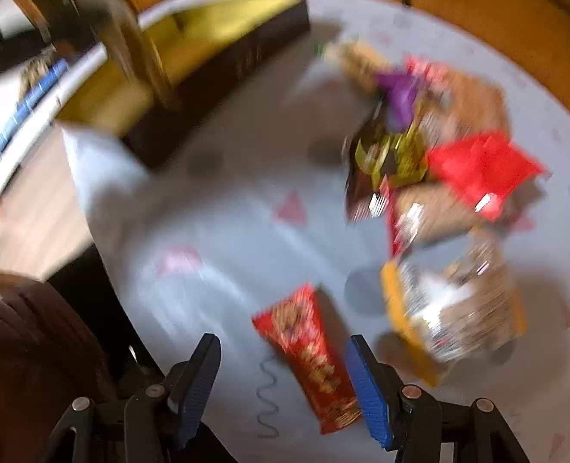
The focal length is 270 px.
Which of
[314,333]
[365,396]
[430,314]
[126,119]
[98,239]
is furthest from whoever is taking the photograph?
[98,239]

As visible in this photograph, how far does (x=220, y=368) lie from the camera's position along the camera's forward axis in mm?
130

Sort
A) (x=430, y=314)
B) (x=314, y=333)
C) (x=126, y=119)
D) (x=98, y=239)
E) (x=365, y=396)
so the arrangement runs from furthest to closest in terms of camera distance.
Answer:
1. (x=98, y=239)
2. (x=126, y=119)
3. (x=314, y=333)
4. (x=430, y=314)
5. (x=365, y=396)

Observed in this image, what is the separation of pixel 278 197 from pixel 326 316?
0.078m

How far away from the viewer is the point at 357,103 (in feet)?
0.622

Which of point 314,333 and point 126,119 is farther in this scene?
point 126,119

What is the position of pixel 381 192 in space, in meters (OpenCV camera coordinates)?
(0.054, -0.023, 0.141)

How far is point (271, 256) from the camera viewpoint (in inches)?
5.94

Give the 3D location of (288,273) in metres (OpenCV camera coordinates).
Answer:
(0.002, 0.023, 0.145)

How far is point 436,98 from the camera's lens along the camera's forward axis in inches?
6.09

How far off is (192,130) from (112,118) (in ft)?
0.238

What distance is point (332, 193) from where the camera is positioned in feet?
0.528

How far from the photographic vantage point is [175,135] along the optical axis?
0.648ft

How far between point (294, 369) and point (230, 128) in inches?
6.97

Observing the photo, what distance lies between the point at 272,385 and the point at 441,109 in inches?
7.94

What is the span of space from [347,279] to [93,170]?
263mm

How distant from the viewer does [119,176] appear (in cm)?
20.3

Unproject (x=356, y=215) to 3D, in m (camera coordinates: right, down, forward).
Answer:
(0.042, -0.010, 0.153)

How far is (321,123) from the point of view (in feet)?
0.608

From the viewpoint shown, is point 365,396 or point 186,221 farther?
point 186,221

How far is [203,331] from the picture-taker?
0.457 ft

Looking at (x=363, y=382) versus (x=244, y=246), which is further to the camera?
(x=244, y=246)

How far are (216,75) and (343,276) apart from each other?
193mm
